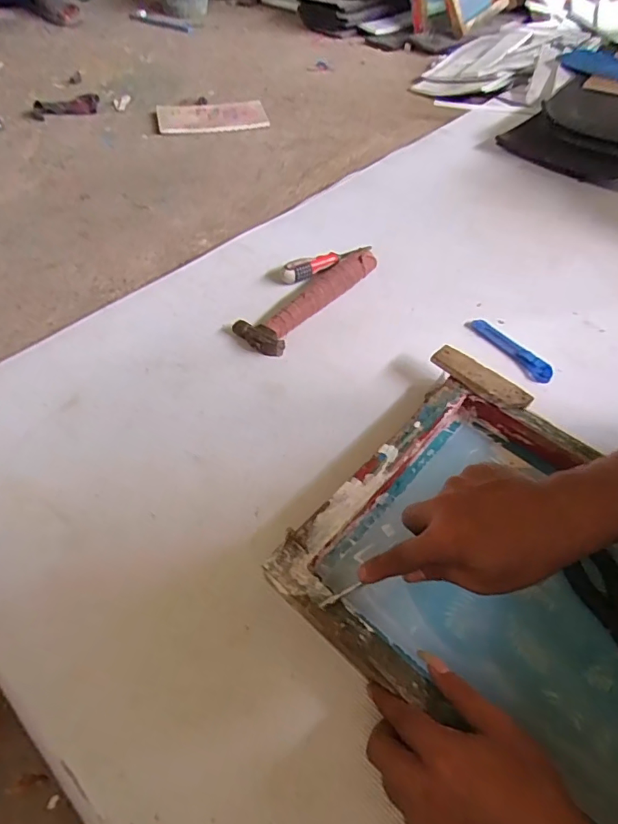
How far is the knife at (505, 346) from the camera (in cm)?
67.3
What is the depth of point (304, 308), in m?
0.691
